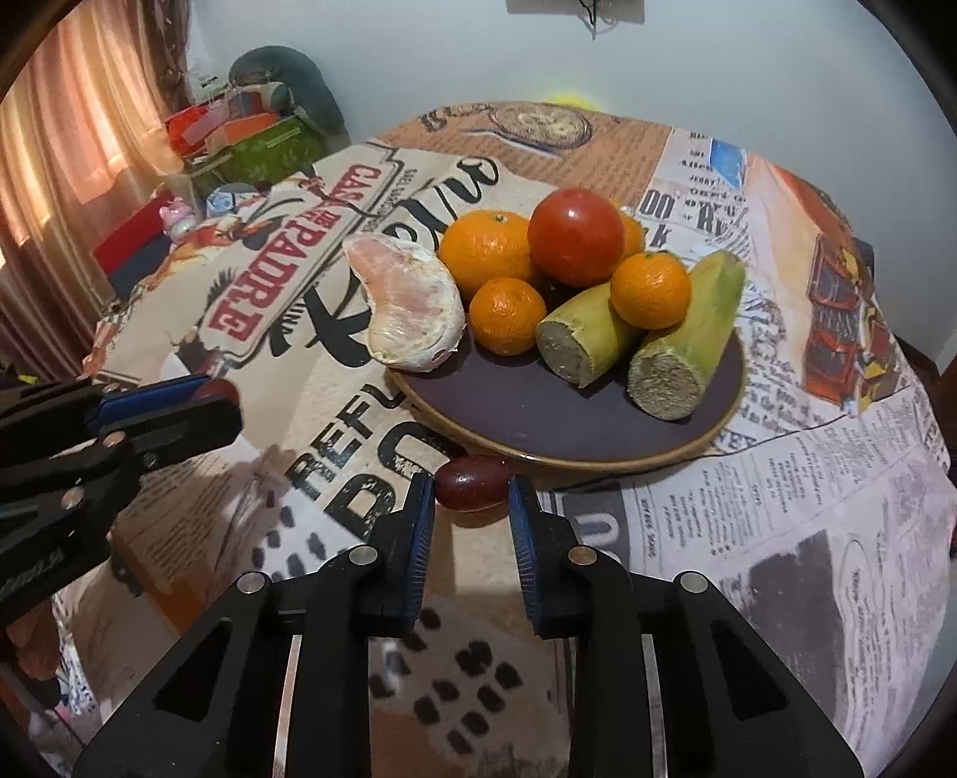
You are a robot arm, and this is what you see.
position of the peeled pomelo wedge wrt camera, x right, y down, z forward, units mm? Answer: -22, -31, 158
